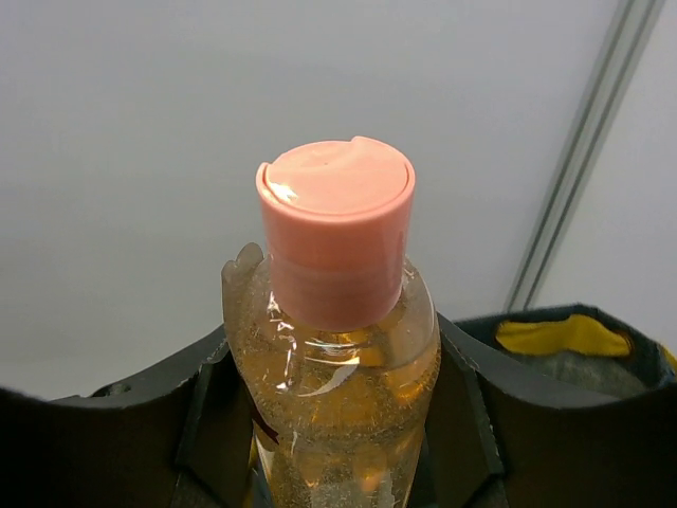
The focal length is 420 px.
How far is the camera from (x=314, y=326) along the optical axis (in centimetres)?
8.3

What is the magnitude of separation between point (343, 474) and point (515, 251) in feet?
1.886

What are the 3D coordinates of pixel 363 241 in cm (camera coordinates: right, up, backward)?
(0.3, 0.3, -7.0)

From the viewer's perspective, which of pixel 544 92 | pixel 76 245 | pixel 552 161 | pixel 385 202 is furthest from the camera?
pixel 552 161

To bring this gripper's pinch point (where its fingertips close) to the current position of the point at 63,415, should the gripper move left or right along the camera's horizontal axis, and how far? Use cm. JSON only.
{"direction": "left", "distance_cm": 2.8}

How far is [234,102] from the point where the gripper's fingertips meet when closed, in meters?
0.319

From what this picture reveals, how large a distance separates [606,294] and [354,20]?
435 millimetres

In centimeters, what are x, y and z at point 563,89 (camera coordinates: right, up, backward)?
(26.4, 20.3, -49.2)

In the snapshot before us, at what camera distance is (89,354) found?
49.1cm

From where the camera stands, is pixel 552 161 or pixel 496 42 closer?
pixel 496 42

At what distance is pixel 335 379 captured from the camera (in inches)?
3.21

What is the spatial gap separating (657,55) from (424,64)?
0.253 metres

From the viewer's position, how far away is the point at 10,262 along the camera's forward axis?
414 mm

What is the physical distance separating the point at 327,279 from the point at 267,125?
0.378m

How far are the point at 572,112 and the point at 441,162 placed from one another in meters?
0.181

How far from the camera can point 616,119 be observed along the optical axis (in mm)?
487

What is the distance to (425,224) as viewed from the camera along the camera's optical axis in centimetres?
53.5

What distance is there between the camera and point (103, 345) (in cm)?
49.0

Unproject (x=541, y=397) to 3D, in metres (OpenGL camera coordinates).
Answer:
(0.032, -0.022, -0.066)

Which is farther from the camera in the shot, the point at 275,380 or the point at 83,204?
the point at 83,204

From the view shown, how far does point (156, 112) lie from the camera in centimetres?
38.3

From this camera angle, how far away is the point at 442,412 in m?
0.103

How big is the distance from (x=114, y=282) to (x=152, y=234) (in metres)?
0.073

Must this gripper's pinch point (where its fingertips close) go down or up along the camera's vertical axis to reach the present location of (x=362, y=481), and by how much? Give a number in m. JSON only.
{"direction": "down", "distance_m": 0.032}

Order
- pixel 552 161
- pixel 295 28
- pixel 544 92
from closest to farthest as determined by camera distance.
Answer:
pixel 295 28 < pixel 544 92 < pixel 552 161

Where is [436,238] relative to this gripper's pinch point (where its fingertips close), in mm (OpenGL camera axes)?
(126, 46, -402)

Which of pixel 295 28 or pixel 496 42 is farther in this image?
pixel 496 42
